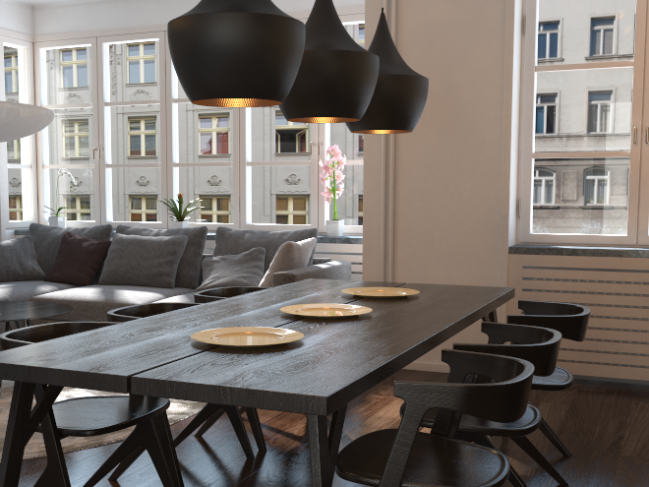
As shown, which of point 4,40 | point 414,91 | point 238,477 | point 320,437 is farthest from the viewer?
point 4,40

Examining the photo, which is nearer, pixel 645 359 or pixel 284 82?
pixel 284 82

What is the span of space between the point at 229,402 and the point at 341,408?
1.15 ft

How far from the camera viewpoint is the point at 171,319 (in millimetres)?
3170

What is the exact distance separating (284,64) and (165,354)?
0.90m

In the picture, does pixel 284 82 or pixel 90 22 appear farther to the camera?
pixel 90 22

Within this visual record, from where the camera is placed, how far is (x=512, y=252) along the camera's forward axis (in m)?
5.35

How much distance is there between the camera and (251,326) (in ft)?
9.91

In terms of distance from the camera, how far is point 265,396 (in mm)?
2039

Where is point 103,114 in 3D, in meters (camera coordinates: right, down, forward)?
(-1.92, -1.12, 7.53)

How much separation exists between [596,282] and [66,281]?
3.87 metres

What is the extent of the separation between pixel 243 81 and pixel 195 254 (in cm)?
416

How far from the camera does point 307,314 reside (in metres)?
3.31

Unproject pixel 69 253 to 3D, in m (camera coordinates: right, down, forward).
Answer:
(-2.00, 0.08, 6.74)

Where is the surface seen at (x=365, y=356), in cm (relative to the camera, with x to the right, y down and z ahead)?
(12, 32, 247)

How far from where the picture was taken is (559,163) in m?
54.9

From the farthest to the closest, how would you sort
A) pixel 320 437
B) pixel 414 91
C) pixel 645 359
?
pixel 645 359 > pixel 414 91 > pixel 320 437

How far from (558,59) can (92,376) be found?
56.1 meters

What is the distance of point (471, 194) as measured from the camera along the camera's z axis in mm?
5433

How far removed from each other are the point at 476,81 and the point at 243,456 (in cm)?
282

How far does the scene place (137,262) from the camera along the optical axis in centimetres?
648

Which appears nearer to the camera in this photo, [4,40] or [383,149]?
[383,149]

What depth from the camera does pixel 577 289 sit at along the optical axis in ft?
17.1
